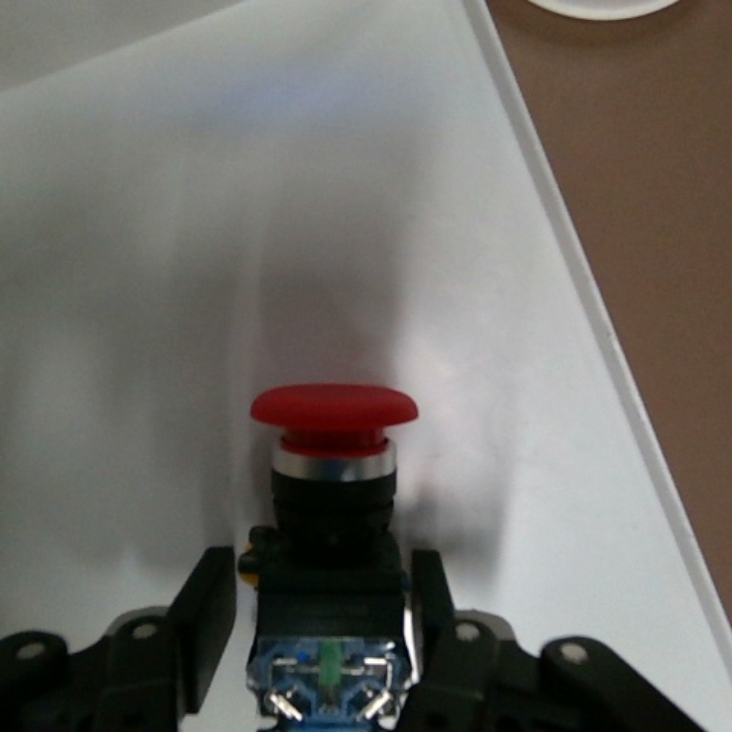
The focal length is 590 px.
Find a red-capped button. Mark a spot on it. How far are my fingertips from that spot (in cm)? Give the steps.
Where the fingertips would meet: at (327, 583), depth ≈ 16.4 cm
Red-capped button: at (327, 418), depth ≈ 13.3 cm
Ahead = object depth − fingertip depth = 13.3 − 16.4 = -3.1 cm
Right of the fingertips ≈ 0.2 cm
Down from the fingertips ≈ -4.8 cm
Distance = √(ahead² + right² + down²) = √((-3.1)² + 0.2² + (-4.8)²) = 5.7 cm
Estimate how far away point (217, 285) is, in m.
0.157
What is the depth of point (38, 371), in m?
0.155
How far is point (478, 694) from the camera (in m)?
0.096
